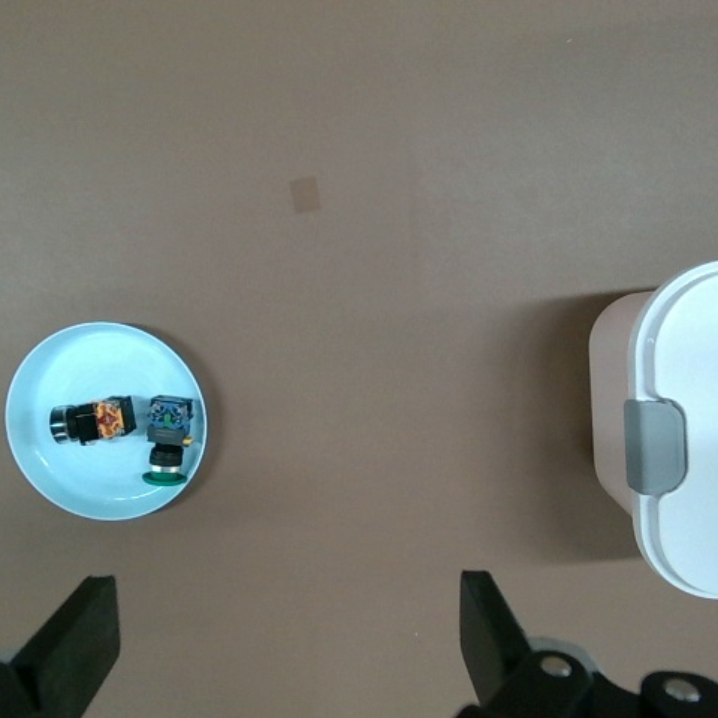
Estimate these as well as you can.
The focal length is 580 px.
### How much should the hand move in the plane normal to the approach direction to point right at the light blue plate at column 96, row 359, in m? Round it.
Left: 0.21 m / up: 0.04 m

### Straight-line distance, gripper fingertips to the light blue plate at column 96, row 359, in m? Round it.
About 0.43 m

